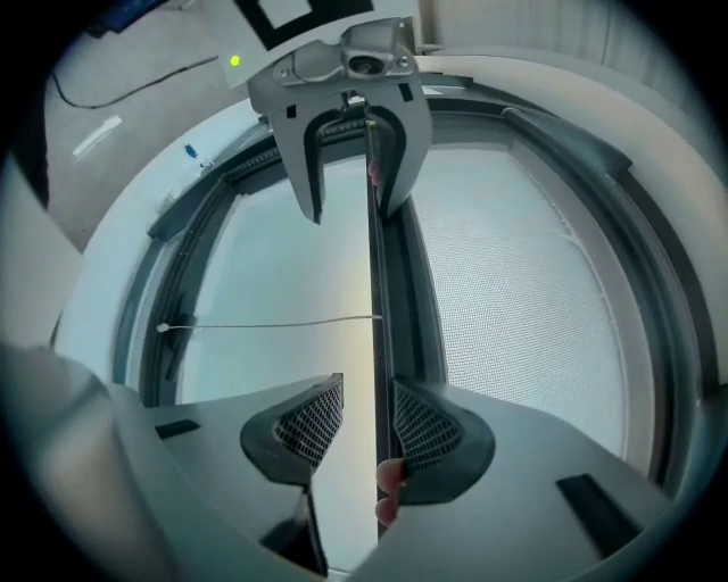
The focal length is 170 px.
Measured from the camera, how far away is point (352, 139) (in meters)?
0.31

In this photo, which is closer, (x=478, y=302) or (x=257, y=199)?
(x=478, y=302)

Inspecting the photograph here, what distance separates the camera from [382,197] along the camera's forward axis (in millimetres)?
133

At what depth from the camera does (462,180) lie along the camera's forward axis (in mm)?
261

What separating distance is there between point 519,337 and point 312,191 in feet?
0.83

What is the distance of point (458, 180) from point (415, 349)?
0.32 metres

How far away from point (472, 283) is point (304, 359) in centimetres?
22.3

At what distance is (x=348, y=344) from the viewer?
190 millimetres

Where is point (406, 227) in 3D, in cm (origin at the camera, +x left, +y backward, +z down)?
(-3.4, -14.1, -5.6)

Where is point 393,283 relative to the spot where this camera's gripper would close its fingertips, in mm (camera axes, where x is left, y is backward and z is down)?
(-27, -23, -60)

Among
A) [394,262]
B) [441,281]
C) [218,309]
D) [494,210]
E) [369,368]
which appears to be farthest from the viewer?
[218,309]

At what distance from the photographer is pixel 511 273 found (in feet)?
0.59

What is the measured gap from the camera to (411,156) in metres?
0.10

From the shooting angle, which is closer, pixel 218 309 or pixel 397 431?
pixel 397 431

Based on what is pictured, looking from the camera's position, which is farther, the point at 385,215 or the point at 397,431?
the point at 385,215

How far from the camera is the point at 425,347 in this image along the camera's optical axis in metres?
0.11

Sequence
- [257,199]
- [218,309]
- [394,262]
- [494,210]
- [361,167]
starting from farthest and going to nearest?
[257,199] → [361,167] → [218,309] → [494,210] → [394,262]

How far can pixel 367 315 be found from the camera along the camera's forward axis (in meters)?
0.20

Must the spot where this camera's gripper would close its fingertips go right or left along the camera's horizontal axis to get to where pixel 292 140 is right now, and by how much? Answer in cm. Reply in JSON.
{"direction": "left", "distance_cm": 4.4}

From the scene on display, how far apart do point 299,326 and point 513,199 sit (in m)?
0.40

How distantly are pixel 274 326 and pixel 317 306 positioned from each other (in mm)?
71

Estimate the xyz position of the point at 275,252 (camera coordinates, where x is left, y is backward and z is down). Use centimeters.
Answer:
(15.9, -27.5, -6.9)

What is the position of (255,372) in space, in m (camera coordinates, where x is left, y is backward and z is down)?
(0.153, -0.199, 0.110)

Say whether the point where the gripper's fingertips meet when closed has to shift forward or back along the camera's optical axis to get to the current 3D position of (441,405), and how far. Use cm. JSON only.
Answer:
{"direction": "back", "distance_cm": 4.4}

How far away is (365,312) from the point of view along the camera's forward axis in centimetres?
20.1

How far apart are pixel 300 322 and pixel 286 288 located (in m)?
0.06

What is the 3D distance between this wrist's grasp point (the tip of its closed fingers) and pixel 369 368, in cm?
7.5
